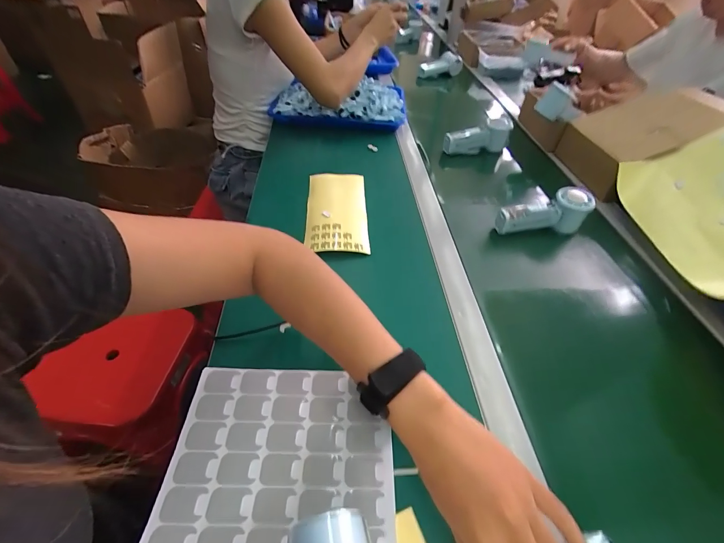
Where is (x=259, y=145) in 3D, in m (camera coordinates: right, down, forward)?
(-0.261, -0.320, 0.845)

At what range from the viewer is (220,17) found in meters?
0.662

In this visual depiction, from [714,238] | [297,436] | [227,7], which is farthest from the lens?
[227,7]

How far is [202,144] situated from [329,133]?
29.66 inches

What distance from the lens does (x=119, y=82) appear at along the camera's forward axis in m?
1.272

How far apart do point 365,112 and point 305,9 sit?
1213 millimetres

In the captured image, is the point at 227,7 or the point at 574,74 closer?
the point at 227,7

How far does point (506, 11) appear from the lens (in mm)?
1327

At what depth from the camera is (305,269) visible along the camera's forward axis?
11.88 inches

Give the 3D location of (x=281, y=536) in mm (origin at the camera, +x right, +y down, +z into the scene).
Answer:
(-63, 209, 263)

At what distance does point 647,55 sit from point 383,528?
1528mm

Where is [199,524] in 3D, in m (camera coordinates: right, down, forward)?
(-0.129, 0.202, 0.265)

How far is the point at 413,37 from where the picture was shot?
1.431m

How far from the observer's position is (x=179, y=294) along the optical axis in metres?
0.275

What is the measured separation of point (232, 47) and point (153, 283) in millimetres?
657

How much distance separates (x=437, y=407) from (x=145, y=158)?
1513mm

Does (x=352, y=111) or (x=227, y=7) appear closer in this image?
(x=227, y=7)

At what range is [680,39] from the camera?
3.253ft

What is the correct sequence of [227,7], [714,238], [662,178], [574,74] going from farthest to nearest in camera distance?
1. [574,74]
2. [227,7]
3. [662,178]
4. [714,238]

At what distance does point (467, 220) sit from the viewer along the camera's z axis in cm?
61.2

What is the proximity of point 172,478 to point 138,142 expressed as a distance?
1.455 metres

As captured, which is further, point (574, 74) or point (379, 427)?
point (574, 74)

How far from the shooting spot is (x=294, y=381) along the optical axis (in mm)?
351
